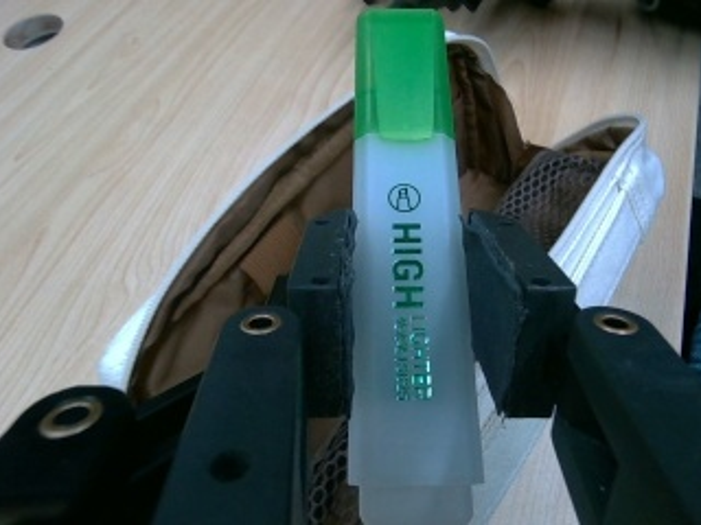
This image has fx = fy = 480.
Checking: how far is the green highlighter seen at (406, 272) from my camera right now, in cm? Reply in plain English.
From where the picture was taken, the green highlighter seen at (406, 272) is about 10.4 cm away.

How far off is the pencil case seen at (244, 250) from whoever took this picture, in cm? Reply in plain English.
The camera is separated from the pencil case seen at (244, 250) by 15.7 cm.

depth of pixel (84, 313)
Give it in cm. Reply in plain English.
The depth of pixel (84, 313) is 26.4 cm.

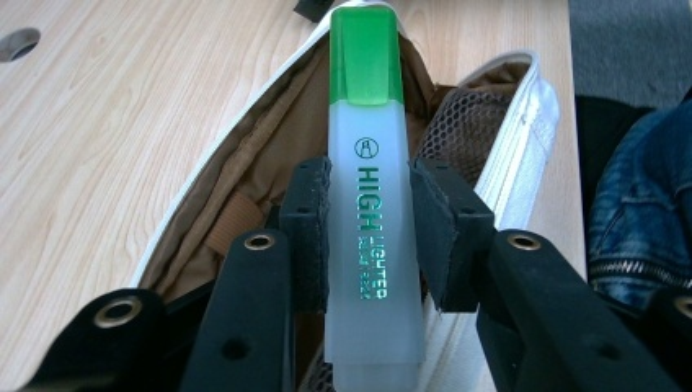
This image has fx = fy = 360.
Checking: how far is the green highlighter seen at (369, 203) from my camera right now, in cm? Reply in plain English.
From where the picture was taken, the green highlighter seen at (369, 203) is about 10.5 cm away.

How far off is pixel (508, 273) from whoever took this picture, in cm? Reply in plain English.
The camera is separated from pixel (508, 273) by 6.8 cm.

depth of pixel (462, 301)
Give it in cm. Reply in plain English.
The depth of pixel (462, 301) is 8.6 cm.

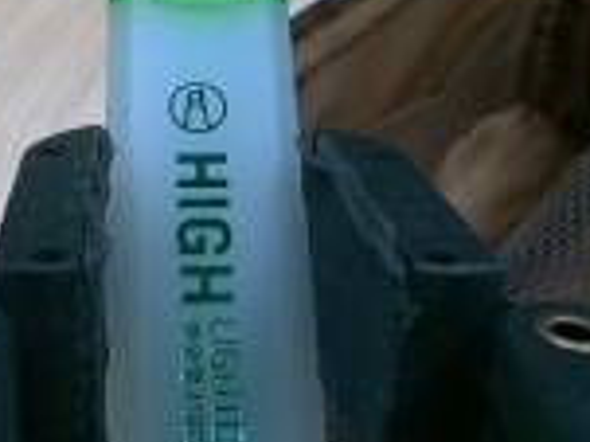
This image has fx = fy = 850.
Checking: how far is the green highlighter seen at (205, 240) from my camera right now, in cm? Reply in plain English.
From where the picture was taken, the green highlighter seen at (205, 240) is about 10.5 cm away.

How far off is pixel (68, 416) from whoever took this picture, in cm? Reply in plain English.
The camera is separated from pixel (68, 416) by 8.2 cm.

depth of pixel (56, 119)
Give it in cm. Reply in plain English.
The depth of pixel (56, 119) is 30.3 cm.

